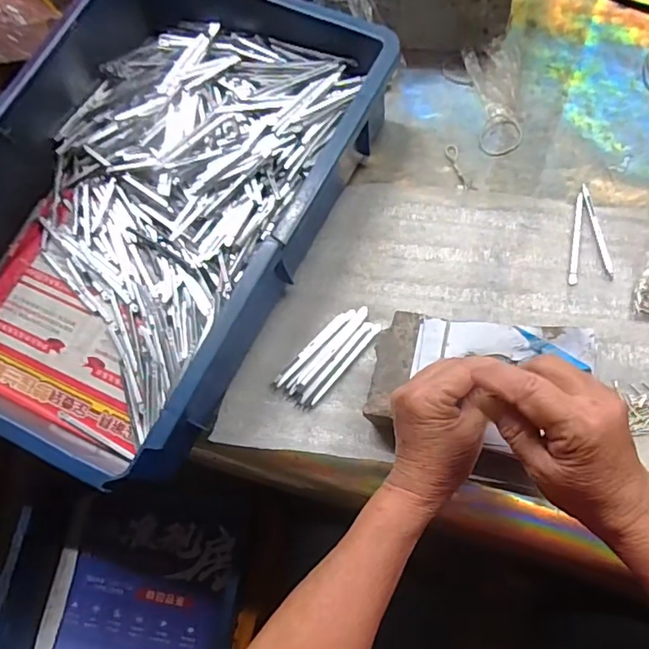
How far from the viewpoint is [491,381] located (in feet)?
0.890

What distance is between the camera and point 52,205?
551 millimetres

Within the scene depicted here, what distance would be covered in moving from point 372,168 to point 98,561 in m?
0.595

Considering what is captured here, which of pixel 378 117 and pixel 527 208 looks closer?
pixel 527 208

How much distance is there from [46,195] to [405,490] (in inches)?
17.36

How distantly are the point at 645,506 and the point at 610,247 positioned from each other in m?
0.266

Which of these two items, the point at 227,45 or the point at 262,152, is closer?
the point at 262,152

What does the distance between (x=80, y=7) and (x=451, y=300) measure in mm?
409

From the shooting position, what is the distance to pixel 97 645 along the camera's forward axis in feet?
2.089

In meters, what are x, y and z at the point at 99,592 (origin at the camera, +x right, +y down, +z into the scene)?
(-0.286, 0.352, 0.659)

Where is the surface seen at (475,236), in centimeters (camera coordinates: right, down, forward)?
(13.9, -7.3, 47.0)

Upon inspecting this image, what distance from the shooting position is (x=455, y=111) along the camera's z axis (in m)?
0.529

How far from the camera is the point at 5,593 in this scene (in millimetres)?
619

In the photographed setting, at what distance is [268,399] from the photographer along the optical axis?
447 mm

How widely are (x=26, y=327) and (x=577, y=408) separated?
0.474m

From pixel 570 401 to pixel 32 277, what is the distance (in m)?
0.484

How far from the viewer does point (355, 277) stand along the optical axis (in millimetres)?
480

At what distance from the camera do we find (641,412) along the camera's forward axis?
14.96 inches

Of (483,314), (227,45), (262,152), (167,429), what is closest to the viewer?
(167,429)

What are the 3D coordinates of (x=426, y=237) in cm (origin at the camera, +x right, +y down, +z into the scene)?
(9.7, -7.2, 47.9)

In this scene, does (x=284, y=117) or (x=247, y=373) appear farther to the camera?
(x=284, y=117)

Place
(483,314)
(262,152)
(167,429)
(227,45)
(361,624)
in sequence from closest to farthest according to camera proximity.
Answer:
1. (361,624)
2. (167,429)
3. (483,314)
4. (262,152)
5. (227,45)

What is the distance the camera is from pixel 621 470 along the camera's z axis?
24.3 centimetres
